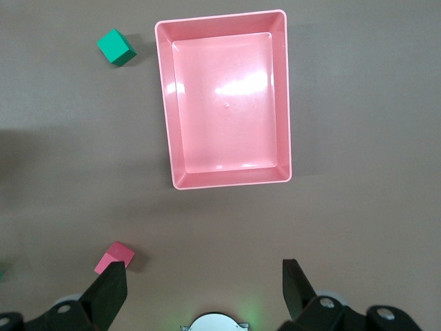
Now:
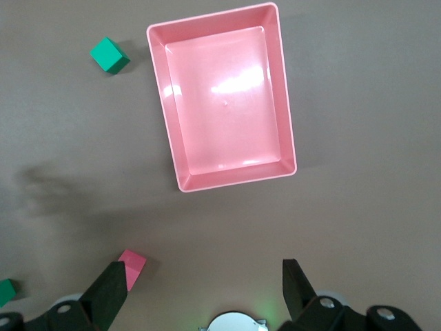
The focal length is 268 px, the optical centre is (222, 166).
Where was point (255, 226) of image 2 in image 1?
[246, 229]
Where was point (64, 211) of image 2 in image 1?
[57, 198]
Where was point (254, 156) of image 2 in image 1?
[251, 160]
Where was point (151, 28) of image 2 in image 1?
[160, 24]
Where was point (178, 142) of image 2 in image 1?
[177, 139]
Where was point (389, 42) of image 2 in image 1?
[393, 59]
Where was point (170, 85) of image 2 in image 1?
[174, 82]
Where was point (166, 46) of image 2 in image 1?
[173, 43]
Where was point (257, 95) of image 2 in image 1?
[259, 100]
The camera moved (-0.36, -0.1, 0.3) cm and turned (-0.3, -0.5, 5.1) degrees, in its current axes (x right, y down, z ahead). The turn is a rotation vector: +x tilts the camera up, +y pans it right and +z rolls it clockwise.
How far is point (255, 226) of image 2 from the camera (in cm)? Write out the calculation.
Match in image 1: (246, 229)
Lens distortion: small
Corrected for the turn = (246, 229) rotated by (0.3, 0.5, -5.1) degrees = (254, 225)
Parallax in x = 254 - 255 = -1 px, too small to triangulate
Depth ≈ 67.0 cm
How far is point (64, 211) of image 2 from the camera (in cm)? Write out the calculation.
Match in image 1: (57, 198)
Lens distortion: small
Corrected for the turn = (57, 198) rotated by (0.3, 0.5, -5.1) degrees = (64, 211)
Parallax in x = 64 - 64 = 0 px, too small to triangulate
Depth ≈ 66.5 cm
